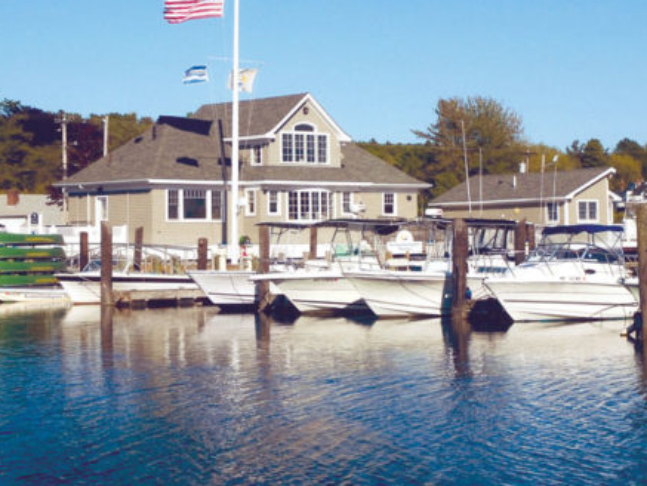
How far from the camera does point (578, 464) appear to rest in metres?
15.1

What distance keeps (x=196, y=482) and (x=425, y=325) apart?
1799cm

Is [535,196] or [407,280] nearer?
[407,280]

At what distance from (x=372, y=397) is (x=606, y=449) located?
5.57m

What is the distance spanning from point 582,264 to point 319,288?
9.02 meters

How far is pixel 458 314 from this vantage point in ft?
105

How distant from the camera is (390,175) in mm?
54642

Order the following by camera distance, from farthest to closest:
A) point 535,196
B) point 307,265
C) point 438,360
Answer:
point 535,196 → point 307,265 → point 438,360

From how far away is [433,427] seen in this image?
17646 millimetres

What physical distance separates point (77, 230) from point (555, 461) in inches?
1488

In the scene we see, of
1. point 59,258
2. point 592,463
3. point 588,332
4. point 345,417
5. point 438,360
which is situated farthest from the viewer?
point 59,258

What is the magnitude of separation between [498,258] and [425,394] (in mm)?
17310

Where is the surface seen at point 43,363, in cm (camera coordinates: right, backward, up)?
(-681, -2536, -294)

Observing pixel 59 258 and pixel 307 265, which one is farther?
pixel 59 258

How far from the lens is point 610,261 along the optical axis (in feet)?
106

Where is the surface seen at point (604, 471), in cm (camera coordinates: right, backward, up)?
(406, -1474, -330)

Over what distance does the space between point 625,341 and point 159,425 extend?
14.3 metres

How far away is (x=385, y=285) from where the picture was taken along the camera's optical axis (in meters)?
33.0

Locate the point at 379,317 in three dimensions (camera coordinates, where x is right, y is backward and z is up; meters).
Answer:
(1.86, -33.87, -2.46)

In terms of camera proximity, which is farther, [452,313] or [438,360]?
[452,313]

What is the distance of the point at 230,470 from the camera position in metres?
15.3

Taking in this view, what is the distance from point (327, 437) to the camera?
17.0 m

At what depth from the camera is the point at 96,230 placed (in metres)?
49.0
